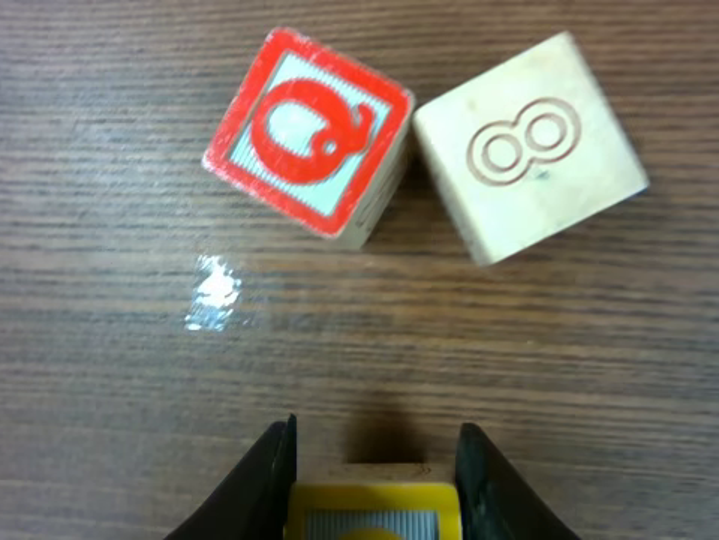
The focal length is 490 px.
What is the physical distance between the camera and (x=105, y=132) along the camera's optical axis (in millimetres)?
126

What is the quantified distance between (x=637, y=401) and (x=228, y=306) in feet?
0.320

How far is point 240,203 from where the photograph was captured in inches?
4.73

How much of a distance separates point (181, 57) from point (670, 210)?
0.122m

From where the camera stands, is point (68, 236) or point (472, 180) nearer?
point (472, 180)

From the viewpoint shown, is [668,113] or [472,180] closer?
[472,180]

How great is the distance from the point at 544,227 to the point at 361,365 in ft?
0.181

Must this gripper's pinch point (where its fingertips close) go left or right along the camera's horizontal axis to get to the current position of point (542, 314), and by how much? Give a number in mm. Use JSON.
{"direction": "right", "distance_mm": 38}

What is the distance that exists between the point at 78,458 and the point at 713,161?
16.8cm

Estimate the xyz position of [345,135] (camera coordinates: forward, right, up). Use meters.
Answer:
(0.085, -0.002, 0.023)

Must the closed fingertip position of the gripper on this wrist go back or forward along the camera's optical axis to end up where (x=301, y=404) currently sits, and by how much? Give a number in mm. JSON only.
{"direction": "forward", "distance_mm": 23}

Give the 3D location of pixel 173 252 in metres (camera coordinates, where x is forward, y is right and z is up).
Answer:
(0.123, -0.046, 0.004)

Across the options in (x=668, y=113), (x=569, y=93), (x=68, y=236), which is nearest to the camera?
(x=569, y=93)

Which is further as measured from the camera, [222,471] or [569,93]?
[222,471]

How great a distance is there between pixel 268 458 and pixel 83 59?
0.113 metres

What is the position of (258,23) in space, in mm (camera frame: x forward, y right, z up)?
(120, -25, 61)

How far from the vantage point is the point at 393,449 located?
4.49 inches

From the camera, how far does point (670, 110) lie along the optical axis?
0.105 metres

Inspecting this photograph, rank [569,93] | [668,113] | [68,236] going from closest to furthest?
[569,93], [668,113], [68,236]

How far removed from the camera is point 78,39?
12.7cm

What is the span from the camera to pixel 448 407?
0.368ft

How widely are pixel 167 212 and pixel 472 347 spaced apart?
82mm

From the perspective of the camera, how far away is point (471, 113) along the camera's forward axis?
0.082 metres

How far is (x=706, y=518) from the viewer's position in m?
0.103

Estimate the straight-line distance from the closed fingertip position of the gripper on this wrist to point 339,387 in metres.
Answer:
0.024

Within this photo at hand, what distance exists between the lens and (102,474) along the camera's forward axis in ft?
0.411

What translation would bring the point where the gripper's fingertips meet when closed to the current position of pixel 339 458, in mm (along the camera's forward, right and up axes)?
(21, -8, -10)
